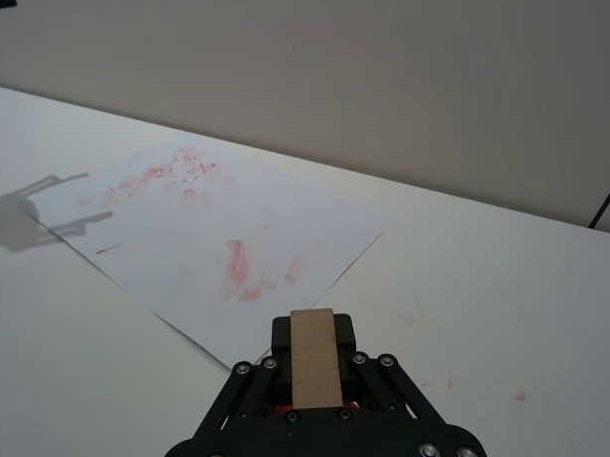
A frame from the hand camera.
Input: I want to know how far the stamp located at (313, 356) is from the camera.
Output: around 14.5 centimeters
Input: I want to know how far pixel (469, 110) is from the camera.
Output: around 36.7 centimeters
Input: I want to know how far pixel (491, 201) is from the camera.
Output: around 41.6 centimeters
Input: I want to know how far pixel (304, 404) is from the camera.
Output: around 13.1 centimeters
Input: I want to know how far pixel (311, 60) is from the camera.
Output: around 39.6 centimeters
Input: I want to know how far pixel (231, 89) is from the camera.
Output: around 45.3 centimeters
